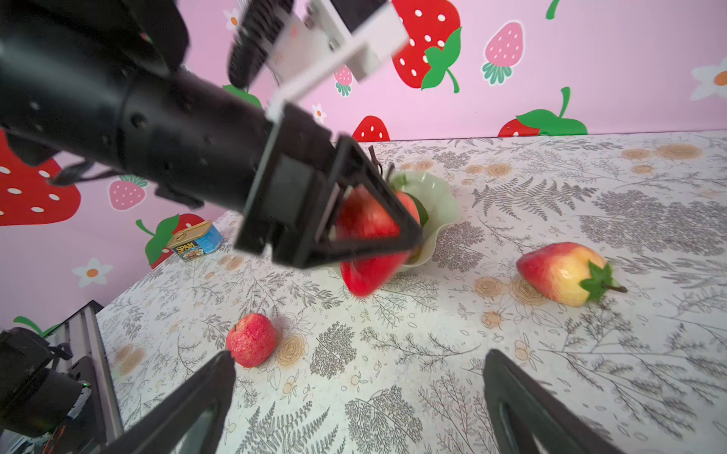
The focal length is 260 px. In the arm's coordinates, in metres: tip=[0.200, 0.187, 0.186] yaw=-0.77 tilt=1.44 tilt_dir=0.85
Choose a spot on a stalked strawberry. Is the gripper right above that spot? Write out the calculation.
Stalked strawberry: at (566, 271)
Where the gripper would land: below the picture
Gap right in the picture ~ 0.160 m
Gap up in the picture ~ 0.116 m
Picture right, in the arm's axes = (cos(yaw), sin(yaw)) = (cos(-0.77), sin(-0.77)) = (0.718, -0.696)
Picture up, in the arm's axes = (-sin(yaw), cos(yaw)) = (0.696, 0.718)
Move = gap right * picture right + gap up * picture up = 0.160 * (0.718, -0.696) + 0.116 * (0.696, 0.718) = (0.196, -0.028) m
Goal = tip + move = (0.200, 0.187) + (0.196, -0.028) = (0.396, 0.159) m
Distance to move = sqrt(0.196**2 + (-0.028)**2) = 0.198 m
Lined up (within 0.02 m)? 0.198 >= 0.02, so no
